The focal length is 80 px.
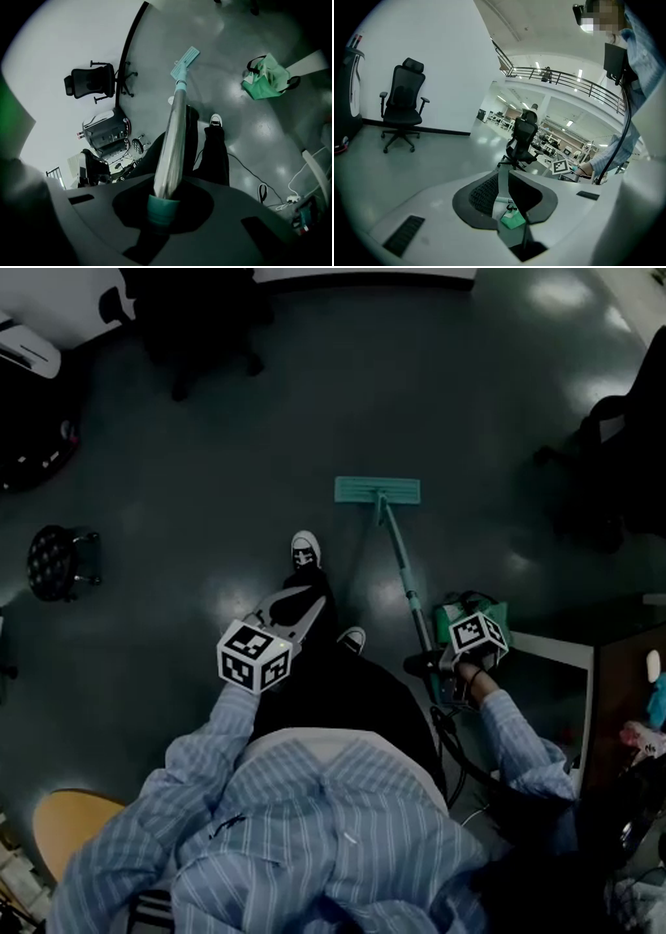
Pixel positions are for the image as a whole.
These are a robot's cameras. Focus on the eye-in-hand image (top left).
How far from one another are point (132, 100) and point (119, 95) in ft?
2.506

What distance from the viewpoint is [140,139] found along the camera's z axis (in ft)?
5.559

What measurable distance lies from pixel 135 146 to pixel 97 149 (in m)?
1.213

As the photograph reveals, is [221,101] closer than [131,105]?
Yes

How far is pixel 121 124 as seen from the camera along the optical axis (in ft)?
5.477

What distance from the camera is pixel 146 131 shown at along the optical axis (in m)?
1.449

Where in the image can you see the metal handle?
(173,136)

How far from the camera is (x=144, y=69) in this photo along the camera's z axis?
93.0 centimetres

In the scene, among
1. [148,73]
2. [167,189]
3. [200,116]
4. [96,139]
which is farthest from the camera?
[96,139]

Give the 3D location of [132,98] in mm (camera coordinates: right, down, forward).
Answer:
(-650, -673, 1376)

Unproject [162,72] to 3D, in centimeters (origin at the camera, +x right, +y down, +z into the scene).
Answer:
(-4.2, -71.5, 78.8)

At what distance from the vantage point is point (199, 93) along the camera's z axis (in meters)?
0.636

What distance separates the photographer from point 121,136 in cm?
185.5

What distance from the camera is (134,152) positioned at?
2.345m

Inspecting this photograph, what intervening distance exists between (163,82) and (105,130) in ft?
4.983

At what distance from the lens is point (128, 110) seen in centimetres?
165.9

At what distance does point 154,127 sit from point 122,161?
81.08 inches

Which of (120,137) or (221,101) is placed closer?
(221,101)
